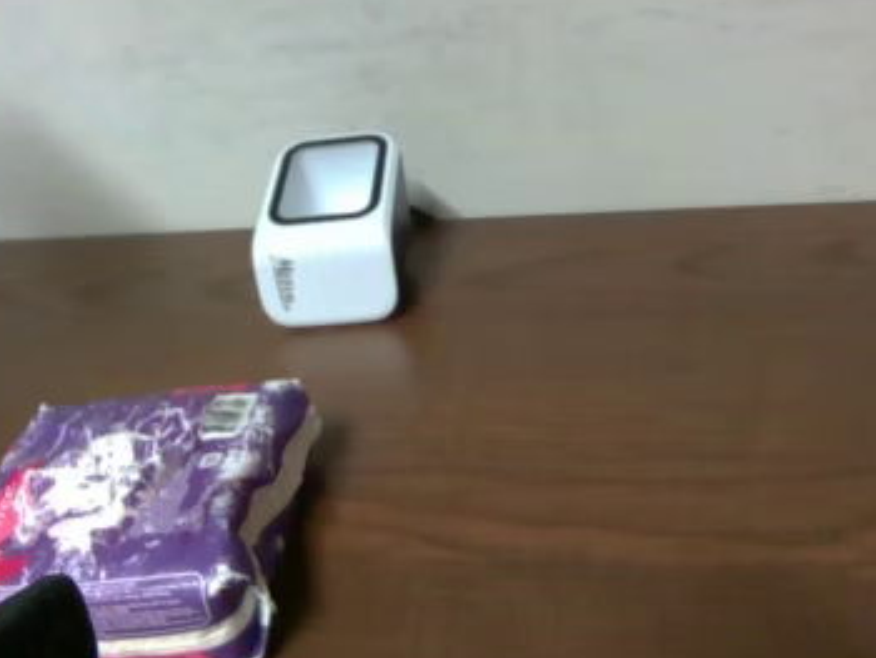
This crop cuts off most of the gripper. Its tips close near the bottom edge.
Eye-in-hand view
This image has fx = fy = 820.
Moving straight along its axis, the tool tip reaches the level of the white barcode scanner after 40.6 centimeters.
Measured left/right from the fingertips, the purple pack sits 12.7 centimeters left.
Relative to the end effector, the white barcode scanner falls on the left.
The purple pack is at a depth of 30.0 centimeters.
